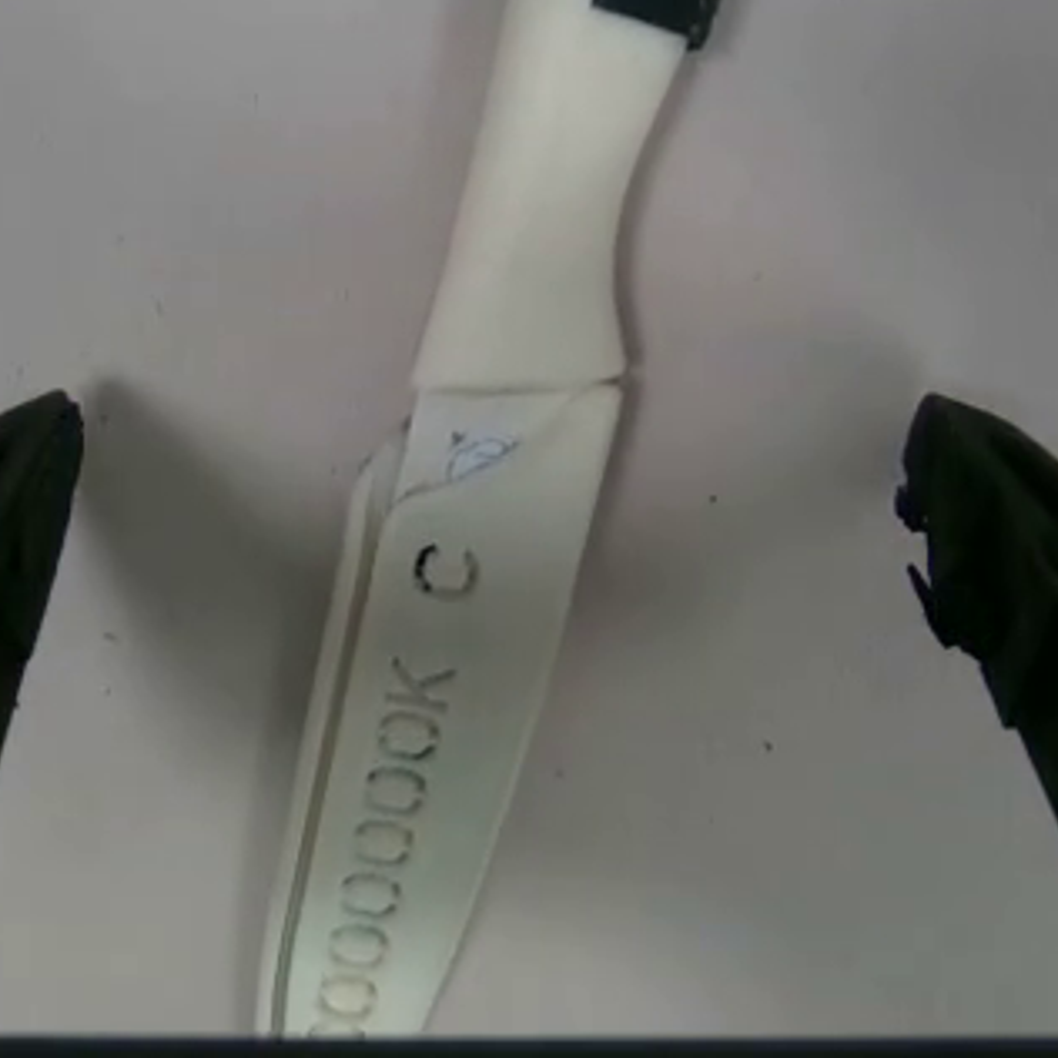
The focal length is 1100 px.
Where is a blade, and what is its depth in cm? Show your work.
Pixel: (467, 540)
Opposite edges: (314, 676), (532, 732)
Size in the image = √((532 − 314)² + (732 − 676)²) = 225 px
Physical size ≈ 2.6 cm
Distance = focal length × physical size ÷ size in the image = 1100 × 2.6 ÷ 225 = 12.7 cm
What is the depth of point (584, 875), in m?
0.138
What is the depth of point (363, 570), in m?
0.123
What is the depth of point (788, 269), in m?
0.123
